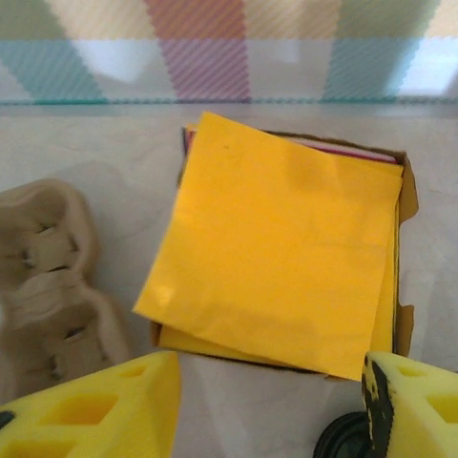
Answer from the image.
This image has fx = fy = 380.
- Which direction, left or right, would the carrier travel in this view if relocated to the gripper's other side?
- right
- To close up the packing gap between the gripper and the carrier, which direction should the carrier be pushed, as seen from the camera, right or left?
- right
